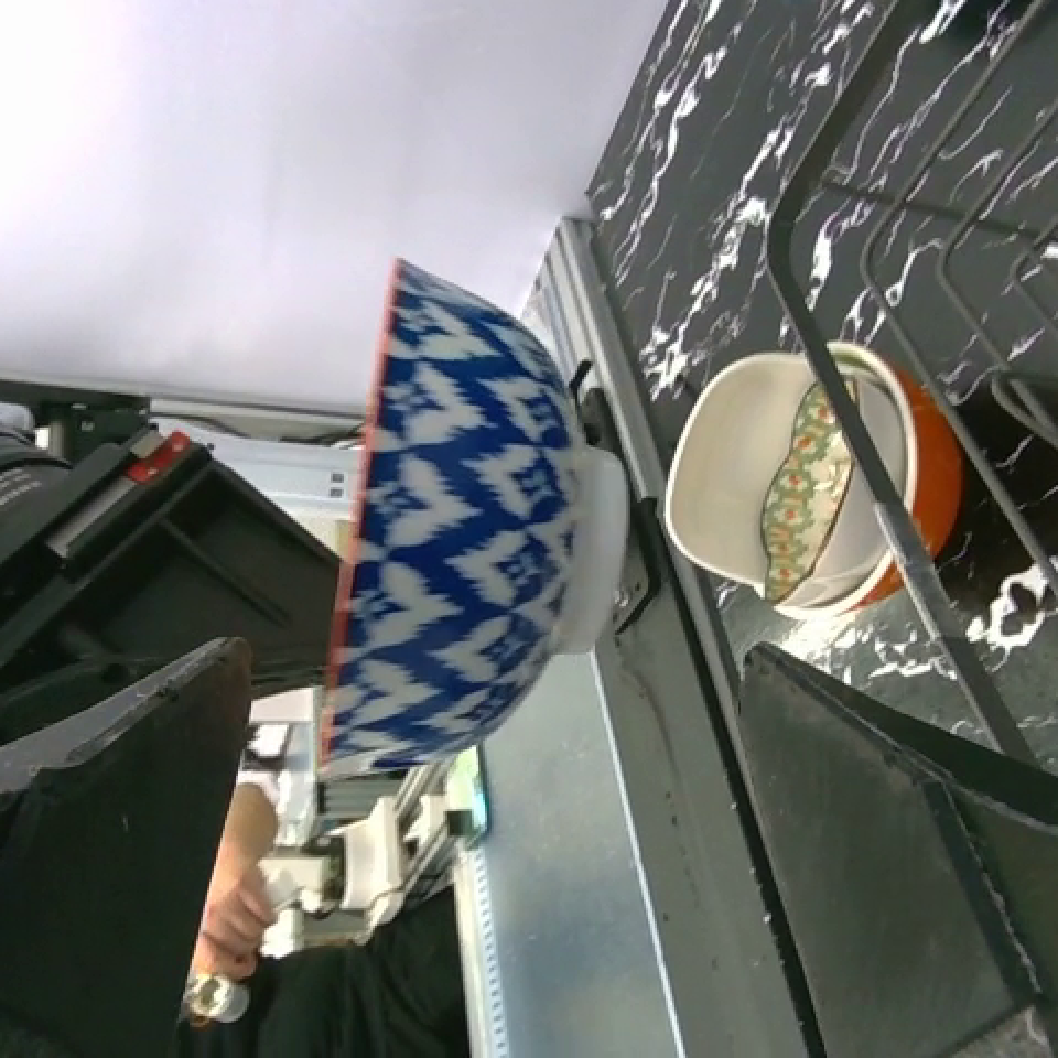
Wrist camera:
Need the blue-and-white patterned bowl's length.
I'd put the blue-and-white patterned bowl at 9.1 centimetres.
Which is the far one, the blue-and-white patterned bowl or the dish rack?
That's the dish rack.
